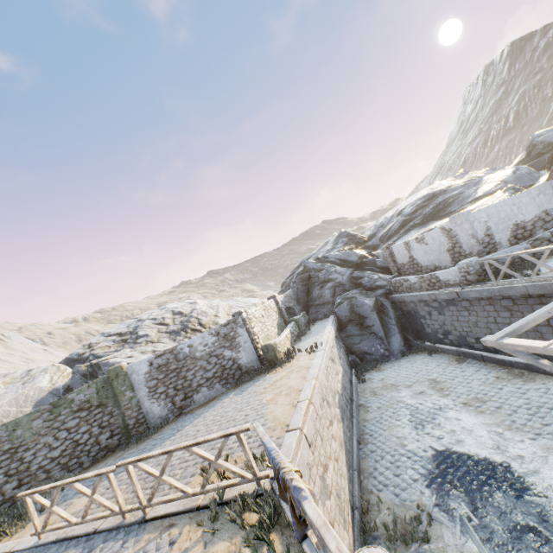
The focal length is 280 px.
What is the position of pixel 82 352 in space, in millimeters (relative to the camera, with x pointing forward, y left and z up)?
(19469, 13659, -5323)

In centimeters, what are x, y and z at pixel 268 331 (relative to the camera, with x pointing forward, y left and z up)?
(1638, 49, -325)

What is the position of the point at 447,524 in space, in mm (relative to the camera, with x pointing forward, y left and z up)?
(6488, -4004, -5809)

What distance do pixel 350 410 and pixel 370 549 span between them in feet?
21.5

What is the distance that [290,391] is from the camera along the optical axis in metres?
9.45

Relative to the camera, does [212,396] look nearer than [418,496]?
No

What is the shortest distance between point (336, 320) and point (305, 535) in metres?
16.1

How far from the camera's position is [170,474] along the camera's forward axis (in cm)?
738

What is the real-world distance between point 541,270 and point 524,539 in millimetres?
8979

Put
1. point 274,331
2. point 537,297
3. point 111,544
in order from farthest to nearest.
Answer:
point 274,331
point 537,297
point 111,544

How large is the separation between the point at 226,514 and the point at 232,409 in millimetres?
5396

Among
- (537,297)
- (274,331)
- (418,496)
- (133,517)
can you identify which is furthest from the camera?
(274,331)

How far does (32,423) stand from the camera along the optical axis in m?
10.9

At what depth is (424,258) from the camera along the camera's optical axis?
51.8 feet

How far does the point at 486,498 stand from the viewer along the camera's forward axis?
21.9 feet

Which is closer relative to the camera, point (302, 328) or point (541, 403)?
point (541, 403)

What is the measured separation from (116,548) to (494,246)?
16.3 metres

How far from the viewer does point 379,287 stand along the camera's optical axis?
62.8ft

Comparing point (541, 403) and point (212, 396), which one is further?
point (212, 396)

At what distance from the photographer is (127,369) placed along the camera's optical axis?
12.2 meters

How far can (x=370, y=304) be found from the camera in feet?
59.5

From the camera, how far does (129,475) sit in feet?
19.9

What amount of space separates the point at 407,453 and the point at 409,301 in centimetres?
961
